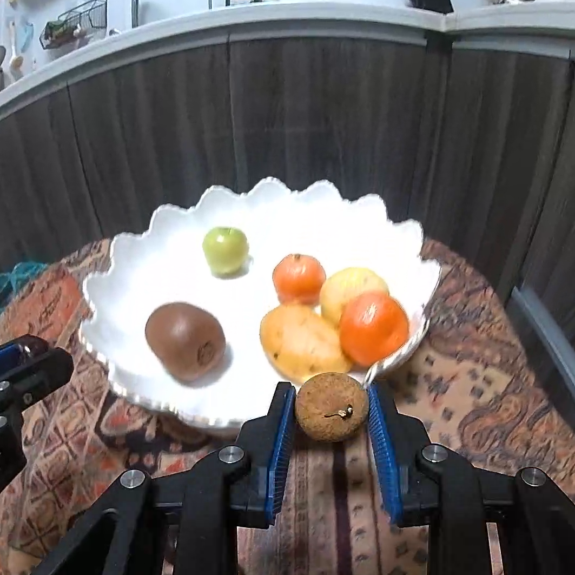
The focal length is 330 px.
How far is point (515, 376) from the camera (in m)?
0.239
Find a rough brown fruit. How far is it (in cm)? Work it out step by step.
Location: (331, 407)
Edge pixels: (332, 372), (332, 442)
Span in the image = 442 - 372 = 70 px
Real span ≈ 2.4 cm
Depth = focal length * real span / span in the image = 330 * 2.4 / 70 = 11.3 cm
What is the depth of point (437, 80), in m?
0.563
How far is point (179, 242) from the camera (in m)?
0.318
